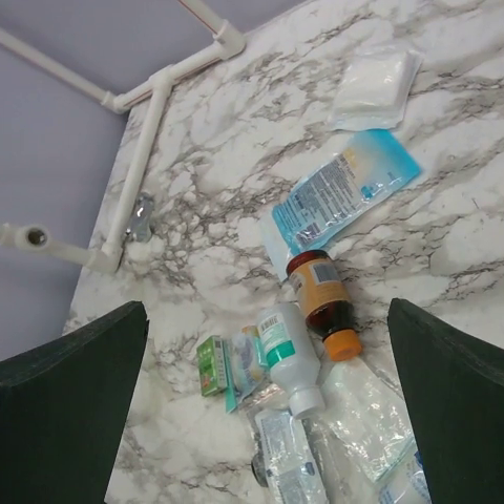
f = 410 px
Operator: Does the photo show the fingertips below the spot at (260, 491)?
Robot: No.
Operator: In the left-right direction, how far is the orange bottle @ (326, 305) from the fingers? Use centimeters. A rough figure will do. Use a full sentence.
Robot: The horizontal offset in the image from the tool tip to the orange bottle @ (326, 305) is 4 cm right.
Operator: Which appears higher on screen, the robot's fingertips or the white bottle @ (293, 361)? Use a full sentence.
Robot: In the photo, the robot's fingertips appear higher than the white bottle @ (293, 361).
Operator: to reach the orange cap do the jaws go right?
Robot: Yes.
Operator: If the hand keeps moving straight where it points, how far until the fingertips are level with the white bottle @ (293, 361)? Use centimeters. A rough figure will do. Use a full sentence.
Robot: The forward offset of the white bottle @ (293, 361) from the gripper's fingertips along the tool axis is 8 cm.
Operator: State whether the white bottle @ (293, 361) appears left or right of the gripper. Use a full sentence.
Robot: Horizontally, the white bottle @ (293, 361) is offset from the gripper to the right.
